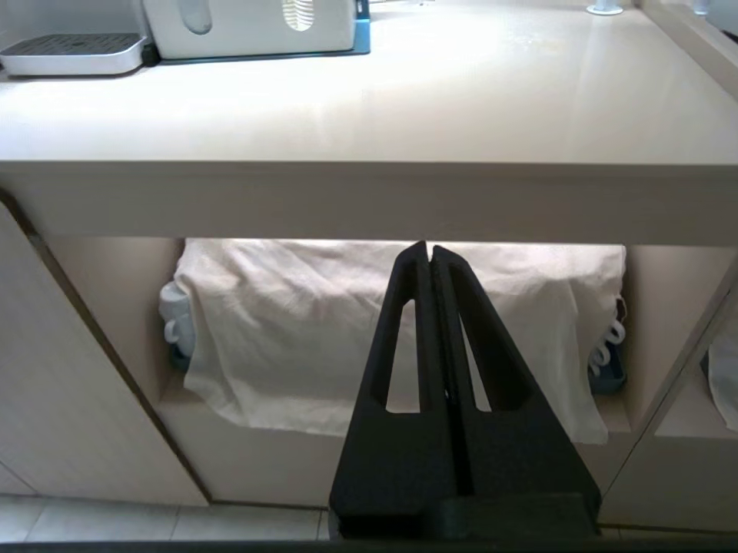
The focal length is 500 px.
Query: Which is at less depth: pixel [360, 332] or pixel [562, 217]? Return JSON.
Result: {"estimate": "pixel [562, 217]"}
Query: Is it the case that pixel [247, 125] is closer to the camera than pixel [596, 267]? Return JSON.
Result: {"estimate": true}
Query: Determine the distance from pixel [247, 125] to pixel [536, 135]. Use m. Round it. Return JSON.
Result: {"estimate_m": 0.31}
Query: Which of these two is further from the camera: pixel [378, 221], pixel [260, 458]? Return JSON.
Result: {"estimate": "pixel [260, 458]"}
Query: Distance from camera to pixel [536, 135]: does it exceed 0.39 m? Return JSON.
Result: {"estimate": true}
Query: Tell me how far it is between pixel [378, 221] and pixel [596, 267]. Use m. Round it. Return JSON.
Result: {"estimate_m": 0.41}
